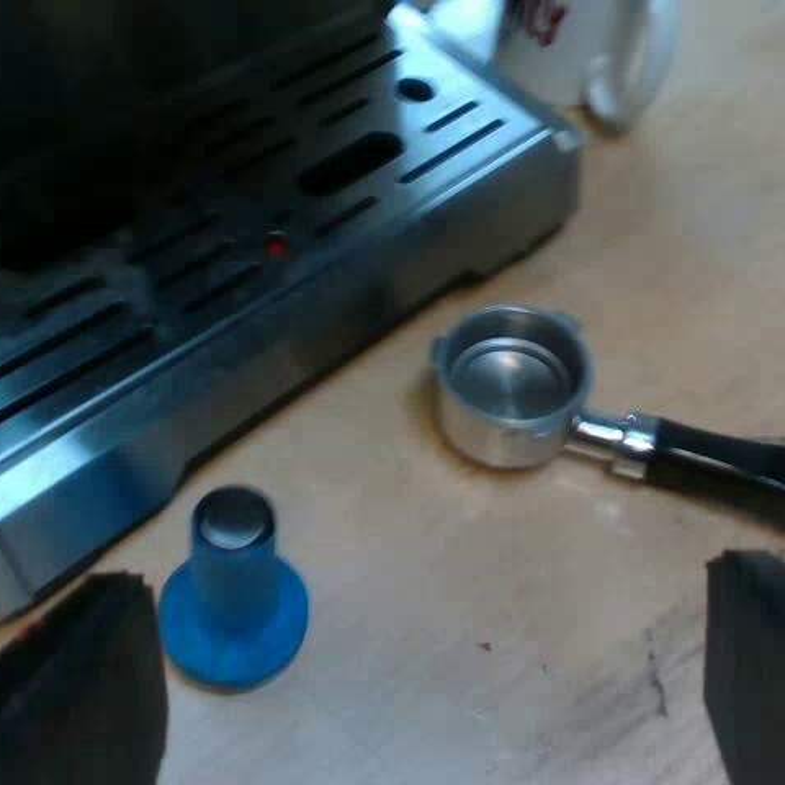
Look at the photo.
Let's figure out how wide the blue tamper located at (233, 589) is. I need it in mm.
47 mm
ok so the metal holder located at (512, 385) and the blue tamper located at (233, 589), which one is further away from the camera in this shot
the metal holder
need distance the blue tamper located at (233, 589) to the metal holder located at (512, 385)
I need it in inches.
6.0 in
